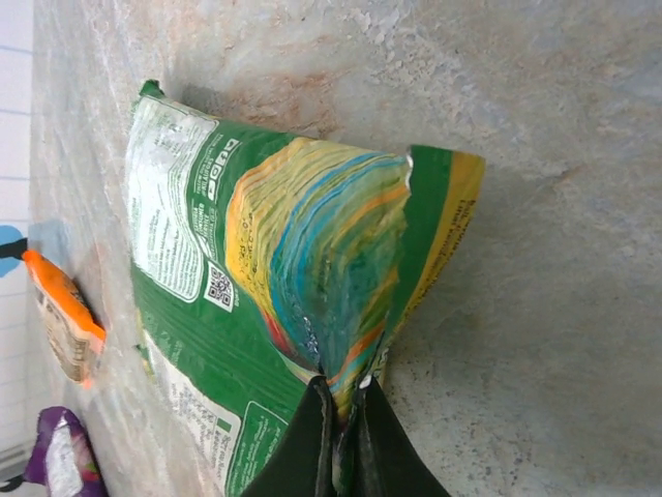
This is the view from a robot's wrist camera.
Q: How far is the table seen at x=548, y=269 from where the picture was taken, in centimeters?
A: 7.8
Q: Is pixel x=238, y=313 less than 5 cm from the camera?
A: No
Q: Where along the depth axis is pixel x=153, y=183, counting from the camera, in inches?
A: 5.0
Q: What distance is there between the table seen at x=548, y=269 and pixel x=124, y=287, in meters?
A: 0.240
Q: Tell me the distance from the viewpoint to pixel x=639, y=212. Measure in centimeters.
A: 6.6
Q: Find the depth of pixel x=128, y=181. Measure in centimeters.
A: 13.9
